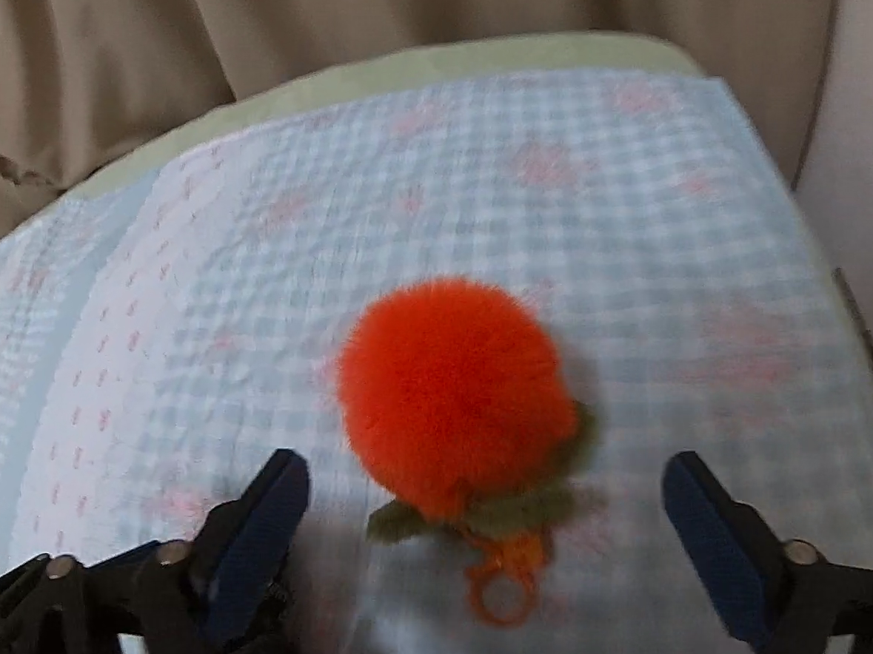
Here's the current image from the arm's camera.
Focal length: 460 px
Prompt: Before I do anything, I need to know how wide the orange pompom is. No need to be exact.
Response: 71 mm

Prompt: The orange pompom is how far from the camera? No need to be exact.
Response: 131 mm

